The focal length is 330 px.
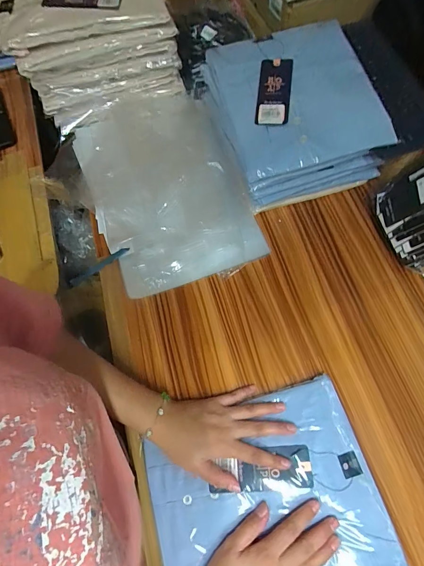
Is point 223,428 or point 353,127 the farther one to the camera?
point 353,127

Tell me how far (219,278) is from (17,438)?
35.9cm

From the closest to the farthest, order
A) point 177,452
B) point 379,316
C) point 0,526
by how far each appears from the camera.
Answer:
point 0,526, point 177,452, point 379,316

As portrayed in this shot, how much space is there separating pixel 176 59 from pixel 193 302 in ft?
1.458

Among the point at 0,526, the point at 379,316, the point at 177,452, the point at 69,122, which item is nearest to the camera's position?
the point at 0,526

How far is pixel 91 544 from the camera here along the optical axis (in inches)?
7.69

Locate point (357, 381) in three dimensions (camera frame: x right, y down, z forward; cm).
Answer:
(21.7, 14.6, 48.9)

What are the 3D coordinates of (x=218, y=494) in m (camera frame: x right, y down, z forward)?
(0.008, 0.245, 0.380)

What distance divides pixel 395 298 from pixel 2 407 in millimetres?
502

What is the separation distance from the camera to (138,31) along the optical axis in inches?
20.66

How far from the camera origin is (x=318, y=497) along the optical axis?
37.0cm

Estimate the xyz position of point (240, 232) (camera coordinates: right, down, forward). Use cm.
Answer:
(4.4, -7.9, 50.8)

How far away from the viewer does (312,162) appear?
45.3 centimetres

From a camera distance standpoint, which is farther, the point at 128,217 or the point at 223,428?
the point at 128,217

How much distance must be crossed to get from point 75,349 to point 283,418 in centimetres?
26.7

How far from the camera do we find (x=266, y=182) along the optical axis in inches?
18.37

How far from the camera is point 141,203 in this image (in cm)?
50.7

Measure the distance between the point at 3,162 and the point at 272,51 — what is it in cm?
51.3

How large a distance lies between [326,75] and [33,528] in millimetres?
583

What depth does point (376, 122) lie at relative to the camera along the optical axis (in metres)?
0.448

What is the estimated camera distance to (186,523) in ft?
1.235

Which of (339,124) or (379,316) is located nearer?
(339,124)

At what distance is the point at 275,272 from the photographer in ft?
1.682
